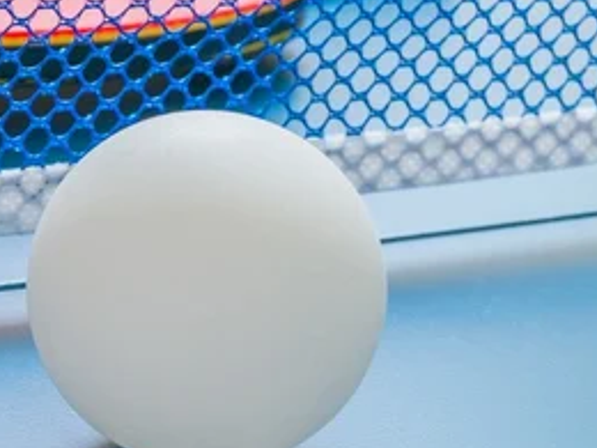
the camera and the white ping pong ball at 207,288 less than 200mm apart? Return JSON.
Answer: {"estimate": false}
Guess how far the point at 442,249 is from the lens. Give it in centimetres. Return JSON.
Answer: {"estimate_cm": 38.0}
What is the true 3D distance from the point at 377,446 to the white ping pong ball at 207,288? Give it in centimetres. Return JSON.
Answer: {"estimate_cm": 4.2}
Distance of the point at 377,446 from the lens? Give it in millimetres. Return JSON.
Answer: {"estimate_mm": 326}
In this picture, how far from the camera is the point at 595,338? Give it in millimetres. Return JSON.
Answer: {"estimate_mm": 354}
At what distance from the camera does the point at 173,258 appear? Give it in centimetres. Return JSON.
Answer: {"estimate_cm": 30.2}
